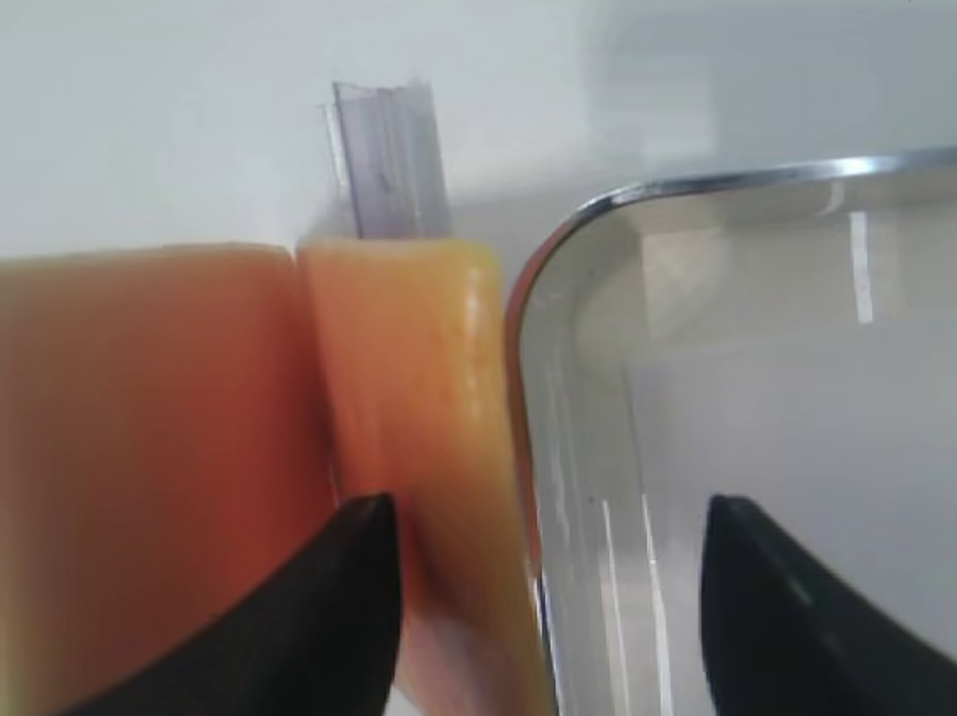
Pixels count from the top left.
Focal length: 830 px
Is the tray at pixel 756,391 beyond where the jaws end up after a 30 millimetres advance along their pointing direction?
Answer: Yes.
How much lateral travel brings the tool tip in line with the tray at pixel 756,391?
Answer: 44 millimetres right.
